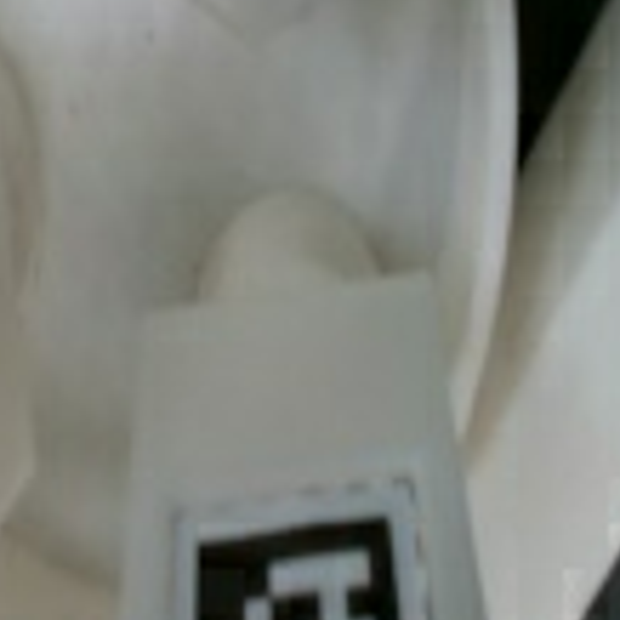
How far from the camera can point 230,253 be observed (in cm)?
14.0

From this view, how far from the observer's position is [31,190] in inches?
5.44

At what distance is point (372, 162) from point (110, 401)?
4.8 cm

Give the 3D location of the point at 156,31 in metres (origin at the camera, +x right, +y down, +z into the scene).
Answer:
(-0.023, -0.024, 0.136)

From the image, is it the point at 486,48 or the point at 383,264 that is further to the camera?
the point at 383,264

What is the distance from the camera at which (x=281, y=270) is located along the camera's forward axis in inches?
5.39

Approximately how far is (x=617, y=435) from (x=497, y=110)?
3.0 centimetres

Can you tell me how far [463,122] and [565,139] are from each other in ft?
0.064

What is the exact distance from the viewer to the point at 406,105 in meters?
0.135

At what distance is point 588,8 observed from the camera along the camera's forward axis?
142 millimetres

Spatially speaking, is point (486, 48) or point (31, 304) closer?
point (486, 48)

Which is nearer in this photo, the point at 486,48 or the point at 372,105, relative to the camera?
the point at 486,48

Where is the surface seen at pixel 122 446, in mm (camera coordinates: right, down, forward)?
(-32, 13, 149)

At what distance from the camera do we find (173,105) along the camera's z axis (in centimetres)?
13.8

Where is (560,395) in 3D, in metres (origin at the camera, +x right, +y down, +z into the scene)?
(0.033, 0.006, 0.123)

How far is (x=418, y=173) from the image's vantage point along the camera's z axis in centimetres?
13.5

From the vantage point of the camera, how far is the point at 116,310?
0.144 meters

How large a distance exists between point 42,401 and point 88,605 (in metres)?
0.021

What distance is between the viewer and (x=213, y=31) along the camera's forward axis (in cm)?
13.6

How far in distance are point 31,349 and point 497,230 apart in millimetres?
75

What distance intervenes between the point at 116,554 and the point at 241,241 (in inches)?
1.51
